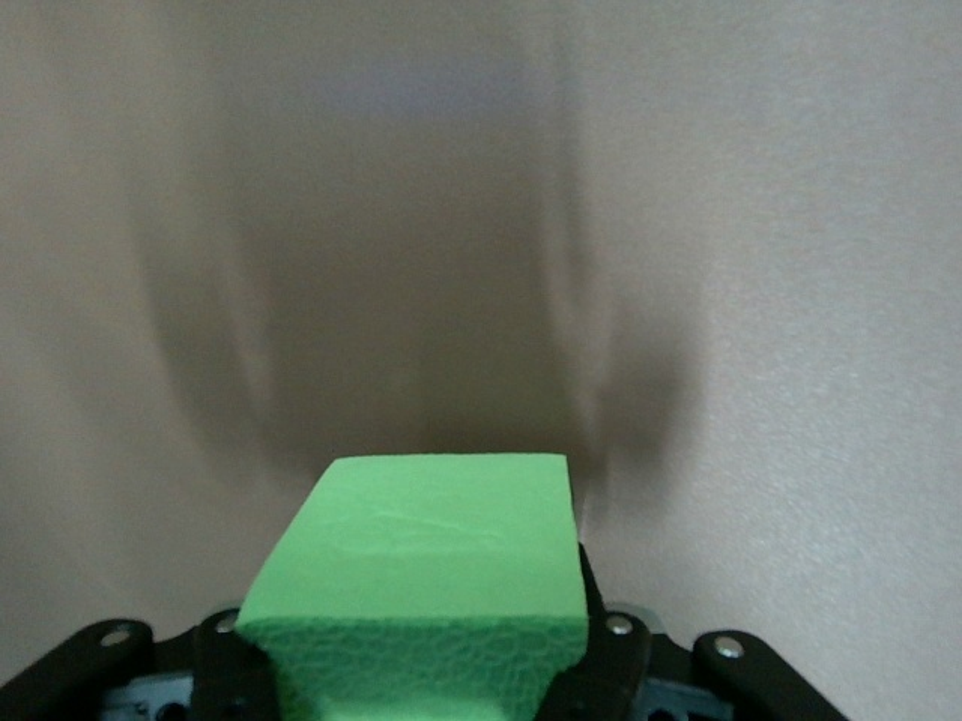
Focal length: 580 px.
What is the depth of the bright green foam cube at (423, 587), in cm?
10.4
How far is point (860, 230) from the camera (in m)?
0.125
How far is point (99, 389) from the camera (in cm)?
18.9
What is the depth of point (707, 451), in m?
0.147
